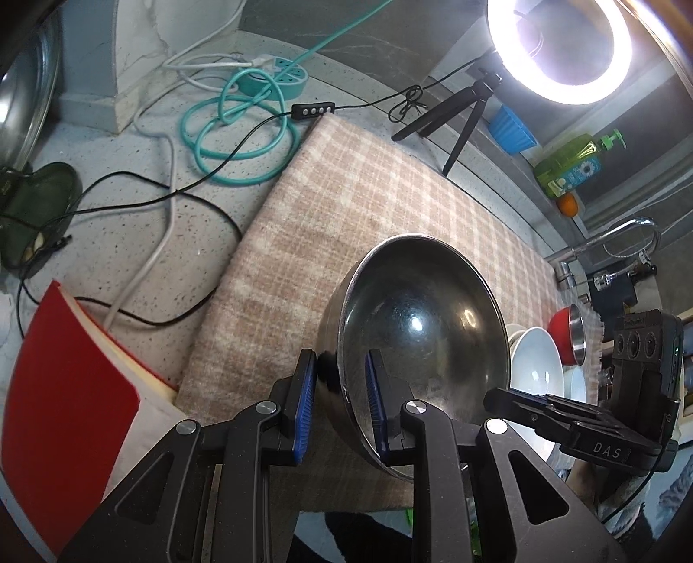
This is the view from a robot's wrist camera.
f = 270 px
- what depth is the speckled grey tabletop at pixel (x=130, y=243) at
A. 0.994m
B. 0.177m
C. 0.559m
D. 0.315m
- B. 0.177m
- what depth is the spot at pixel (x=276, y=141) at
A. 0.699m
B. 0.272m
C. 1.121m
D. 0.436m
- B. 0.272m
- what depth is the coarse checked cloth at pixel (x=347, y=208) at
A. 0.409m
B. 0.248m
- B. 0.248m
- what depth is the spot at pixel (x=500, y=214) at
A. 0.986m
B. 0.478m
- B. 0.478m
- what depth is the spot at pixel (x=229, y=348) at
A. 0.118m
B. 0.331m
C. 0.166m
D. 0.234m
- C. 0.166m
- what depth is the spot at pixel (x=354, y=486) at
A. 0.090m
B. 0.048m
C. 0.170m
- C. 0.170m
